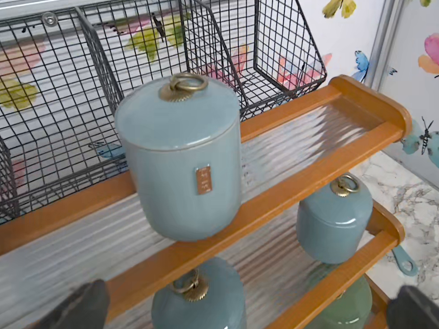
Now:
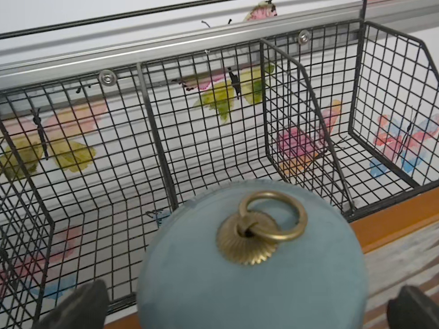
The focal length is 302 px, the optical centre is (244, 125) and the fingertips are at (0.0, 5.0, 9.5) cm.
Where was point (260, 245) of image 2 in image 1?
[183, 94]
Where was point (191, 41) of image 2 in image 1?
out of view
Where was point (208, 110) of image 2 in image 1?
[139, 50]
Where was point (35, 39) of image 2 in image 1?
out of view
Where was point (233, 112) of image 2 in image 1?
[159, 51]
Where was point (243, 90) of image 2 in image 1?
[166, 32]
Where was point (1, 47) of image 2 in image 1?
out of view
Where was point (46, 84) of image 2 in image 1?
out of view
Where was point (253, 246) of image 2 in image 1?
[179, 94]
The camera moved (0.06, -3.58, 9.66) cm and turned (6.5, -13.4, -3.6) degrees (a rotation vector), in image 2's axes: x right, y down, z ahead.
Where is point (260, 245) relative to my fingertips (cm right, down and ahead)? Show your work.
Same point in image 1: (183, 94)
Lens distortion: small, but non-square pixels can throw off triangulation
Depth ~ 10.4 cm
Right of the camera ~ 0.6 cm
Down from the camera ~ 3.9 cm
Offset = (right, down, depth) - fingertips = (0.6, 3.9, 10.4) - (0.0, 5.0, 9.5) = (0.6, -1.1, 0.9) cm
If I closed now, would that point be between the fingertips? maybe
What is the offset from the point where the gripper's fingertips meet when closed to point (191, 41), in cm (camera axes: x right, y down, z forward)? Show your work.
Same point in image 1: out of view, so can't triangulate
Depth ~ 26.8 cm
Right of the camera ~ -4.7 cm
Down from the camera ~ -7.0 cm
Offset = (right, down, depth) - fingertips = (-4.7, -7.0, 26.8) - (0.0, 5.0, 9.5) = (-4.7, -12.0, 17.3) cm
If I closed now, would that point be between the fingertips? no
